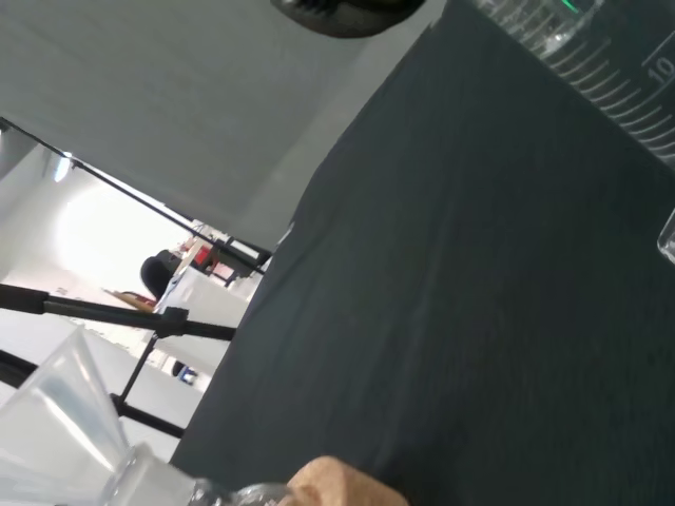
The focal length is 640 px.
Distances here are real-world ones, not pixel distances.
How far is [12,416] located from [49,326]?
8.567ft

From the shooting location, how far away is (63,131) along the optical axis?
1.579m

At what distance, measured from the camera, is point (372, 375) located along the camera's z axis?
12.72 inches

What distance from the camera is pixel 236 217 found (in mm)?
1607

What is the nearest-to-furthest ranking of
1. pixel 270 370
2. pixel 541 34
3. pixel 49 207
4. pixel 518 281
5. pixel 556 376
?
pixel 541 34, pixel 556 376, pixel 518 281, pixel 270 370, pixel 49 207

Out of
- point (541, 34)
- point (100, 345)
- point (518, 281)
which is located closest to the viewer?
point (541, 34)

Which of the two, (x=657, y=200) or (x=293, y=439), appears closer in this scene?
(x=657, y=200)

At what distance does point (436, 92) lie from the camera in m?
0.561

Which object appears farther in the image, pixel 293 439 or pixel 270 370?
pixel 270 370

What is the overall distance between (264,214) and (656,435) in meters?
1.453

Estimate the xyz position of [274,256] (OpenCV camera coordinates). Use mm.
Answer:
(-90, 4, 884)

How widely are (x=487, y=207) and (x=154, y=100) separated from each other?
4.139ft

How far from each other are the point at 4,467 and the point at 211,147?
134.5 centimetres

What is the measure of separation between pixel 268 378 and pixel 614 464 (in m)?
0.384

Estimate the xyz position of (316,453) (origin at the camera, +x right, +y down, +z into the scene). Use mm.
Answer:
(-12, 103, 331)

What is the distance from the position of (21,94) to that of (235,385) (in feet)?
4.091

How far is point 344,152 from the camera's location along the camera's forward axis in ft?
2.814

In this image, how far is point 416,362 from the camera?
0.939ft

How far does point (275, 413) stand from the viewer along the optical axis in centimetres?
44.2

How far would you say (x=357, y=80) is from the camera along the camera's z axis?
1300mm

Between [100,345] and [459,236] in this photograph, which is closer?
[459,236]

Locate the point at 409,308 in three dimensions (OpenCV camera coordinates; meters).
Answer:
(0.036, 0.028, 0.331)

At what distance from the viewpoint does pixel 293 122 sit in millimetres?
1397
